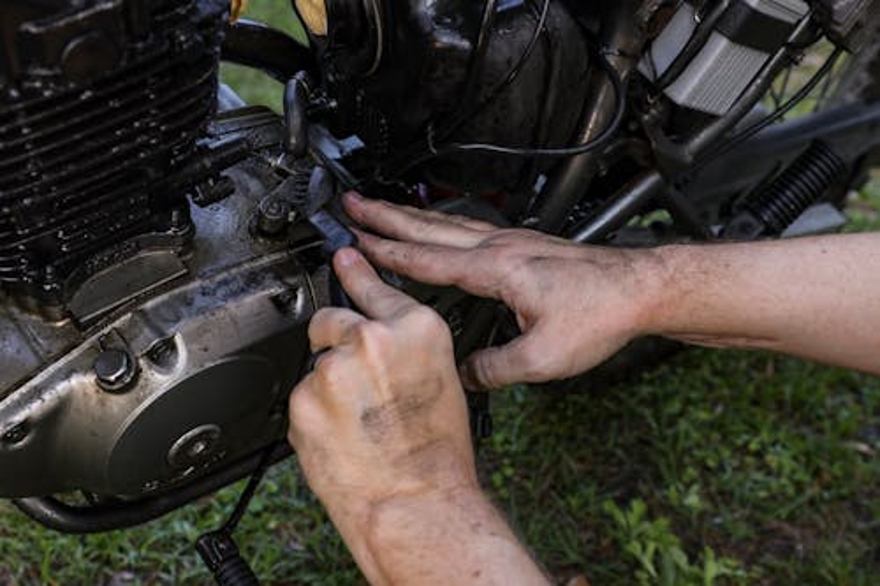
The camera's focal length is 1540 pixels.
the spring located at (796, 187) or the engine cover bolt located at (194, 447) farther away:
The spring.
